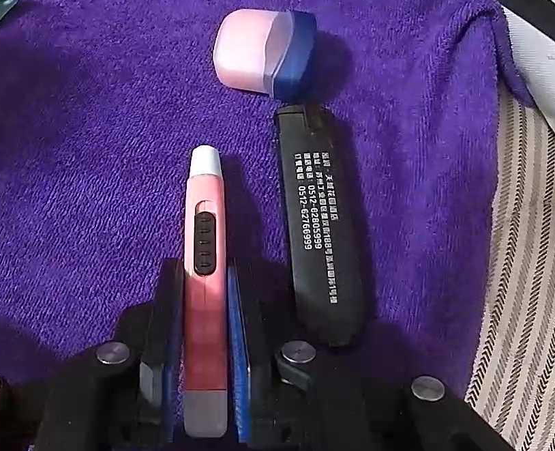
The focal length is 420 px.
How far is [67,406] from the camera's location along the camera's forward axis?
0.061 m

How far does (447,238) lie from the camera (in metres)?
0.114

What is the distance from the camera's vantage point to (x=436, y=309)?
10.8 centimetres

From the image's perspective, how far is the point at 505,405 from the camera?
127 millimetres

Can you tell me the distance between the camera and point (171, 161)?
0.142 m

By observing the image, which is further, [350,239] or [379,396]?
[350,239]

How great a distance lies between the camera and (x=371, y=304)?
125 millimetres

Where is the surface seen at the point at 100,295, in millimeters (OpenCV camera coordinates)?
(-56, 24, 126)

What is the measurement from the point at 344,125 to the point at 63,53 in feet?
0.404

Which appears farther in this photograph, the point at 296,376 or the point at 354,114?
the point at 354,114

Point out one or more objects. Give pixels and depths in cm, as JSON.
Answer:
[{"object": "purple towel", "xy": [75, 179], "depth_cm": 13.7}, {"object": "pink pen", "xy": [204, 267], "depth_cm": 11.5}, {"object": "black stick", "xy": [317, 226], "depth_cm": 12.6}]

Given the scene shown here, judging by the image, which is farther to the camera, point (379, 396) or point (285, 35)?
point (285, 35)

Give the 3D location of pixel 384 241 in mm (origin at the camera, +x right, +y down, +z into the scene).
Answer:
(36, 6, 136)

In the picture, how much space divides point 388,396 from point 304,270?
0.050 meters

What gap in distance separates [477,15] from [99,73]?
152 mm

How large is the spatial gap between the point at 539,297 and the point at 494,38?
0.099m

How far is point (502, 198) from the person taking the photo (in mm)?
152

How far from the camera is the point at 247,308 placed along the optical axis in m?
0.097
